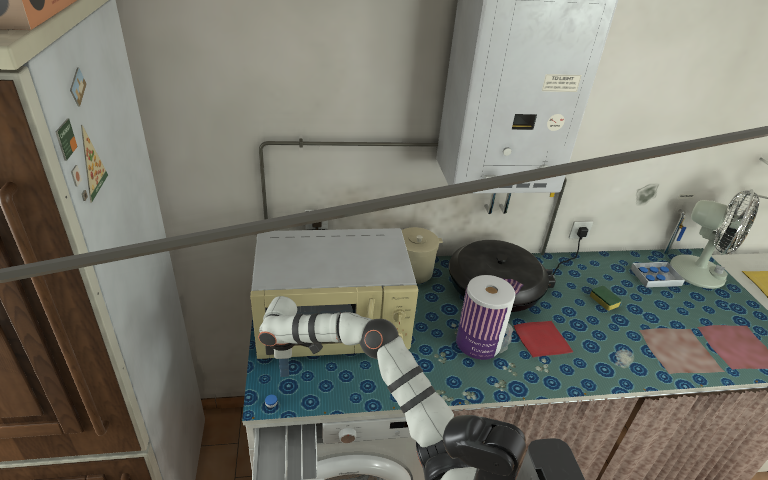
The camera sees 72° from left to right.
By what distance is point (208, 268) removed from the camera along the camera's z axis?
2.03 metres

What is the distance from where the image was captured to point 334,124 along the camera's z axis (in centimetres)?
175.8

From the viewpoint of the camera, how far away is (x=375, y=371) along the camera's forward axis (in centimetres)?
163.9

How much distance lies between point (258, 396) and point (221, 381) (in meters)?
0.98

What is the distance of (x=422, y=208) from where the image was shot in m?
2.00

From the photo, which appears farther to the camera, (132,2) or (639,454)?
(639,454)

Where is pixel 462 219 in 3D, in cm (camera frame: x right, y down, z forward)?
(30.8, -8.1, 206.0)

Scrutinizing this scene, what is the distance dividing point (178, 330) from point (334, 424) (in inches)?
30.76

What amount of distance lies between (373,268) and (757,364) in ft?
4.41

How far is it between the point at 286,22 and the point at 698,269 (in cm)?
183.8

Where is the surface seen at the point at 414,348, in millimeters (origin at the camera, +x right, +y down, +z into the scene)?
(101, 358, 1730)

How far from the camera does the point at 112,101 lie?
4.397ft

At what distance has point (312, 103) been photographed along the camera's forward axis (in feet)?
5.59

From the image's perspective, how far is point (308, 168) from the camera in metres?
1.84

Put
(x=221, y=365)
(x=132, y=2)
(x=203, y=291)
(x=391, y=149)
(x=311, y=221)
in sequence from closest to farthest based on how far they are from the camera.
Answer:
(x=311, y=221), (x=132, y=2), (x=391, y=149), (x=203, y=291), (x=221, y=365)

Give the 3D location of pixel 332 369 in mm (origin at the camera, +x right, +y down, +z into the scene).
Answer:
(-160, 403, 1633)

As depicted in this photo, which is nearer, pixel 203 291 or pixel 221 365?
pixel 203 291

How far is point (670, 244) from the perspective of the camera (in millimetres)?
2238

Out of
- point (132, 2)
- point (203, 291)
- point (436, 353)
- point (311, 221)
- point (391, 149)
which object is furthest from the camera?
point (203, 291)

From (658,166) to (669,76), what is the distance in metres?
0.36

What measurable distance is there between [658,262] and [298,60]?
1.63 m

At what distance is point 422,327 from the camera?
1810mm

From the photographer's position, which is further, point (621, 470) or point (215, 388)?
point (215, 388)
